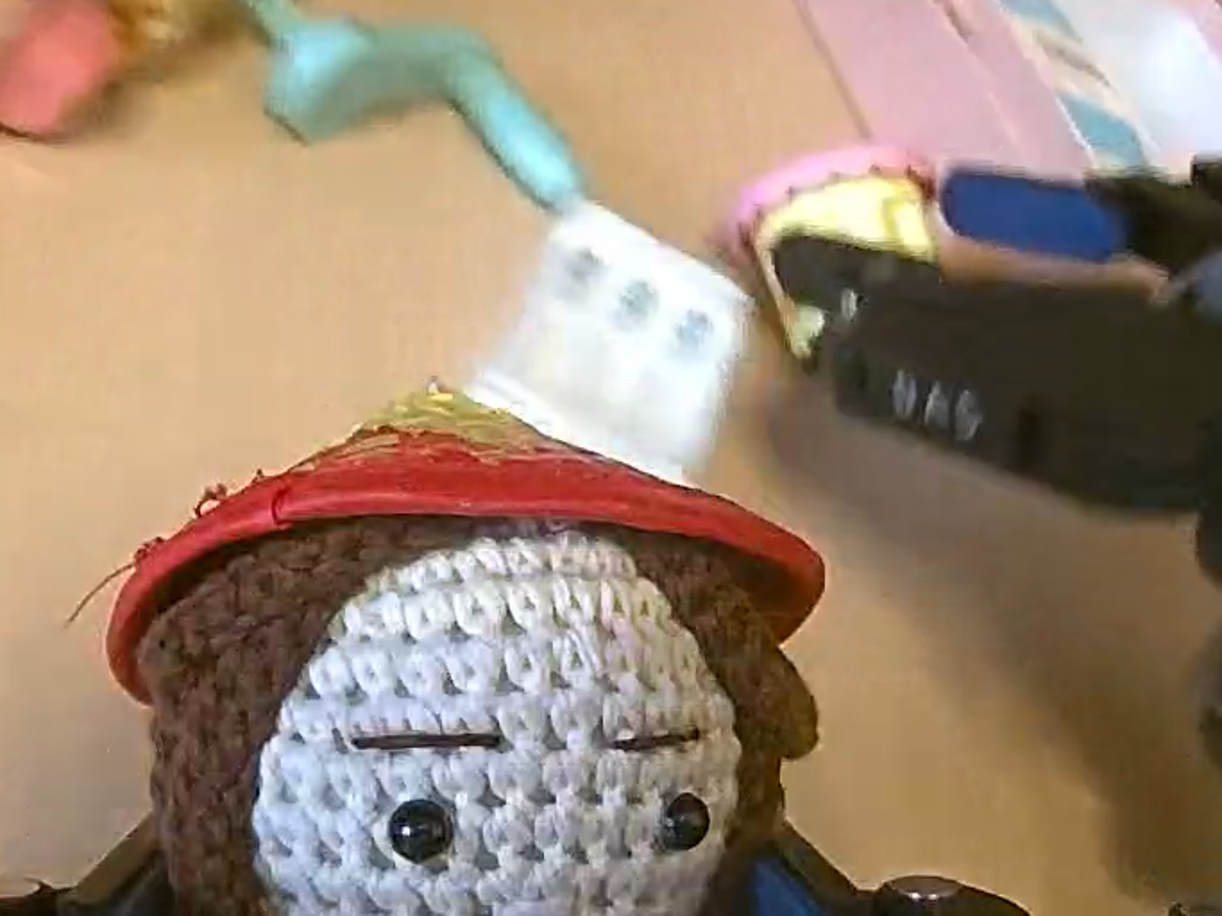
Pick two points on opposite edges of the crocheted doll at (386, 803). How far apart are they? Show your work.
True span: about 5.5 cm
Edge pixels: (156, 816), (778, 781)
Apparent span = sqrt((778 - 156)^2 + (816 - 781)^2) = 623 px
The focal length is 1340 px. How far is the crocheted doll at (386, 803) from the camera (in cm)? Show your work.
Distance = focal length * true span / apparent span = 1340 * 5.5 / 623 = 11.8 cm
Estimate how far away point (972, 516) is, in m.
0.319
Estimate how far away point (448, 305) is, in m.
0.293
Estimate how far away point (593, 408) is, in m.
0.274
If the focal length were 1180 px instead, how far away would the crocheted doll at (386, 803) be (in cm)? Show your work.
Distance = focal length * true span / apparent span = 1180 * 5.5 / 623 = 10.4 cm
